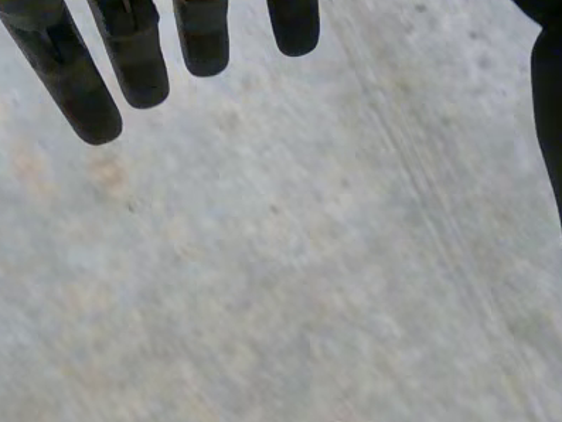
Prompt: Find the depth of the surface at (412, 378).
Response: 48.6 cm

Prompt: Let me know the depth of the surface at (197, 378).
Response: 46.7 cm

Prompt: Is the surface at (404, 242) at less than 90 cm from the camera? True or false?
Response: true

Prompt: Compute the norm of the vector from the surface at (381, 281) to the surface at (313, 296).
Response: 6.4 cm

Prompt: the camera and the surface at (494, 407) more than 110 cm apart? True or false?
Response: false

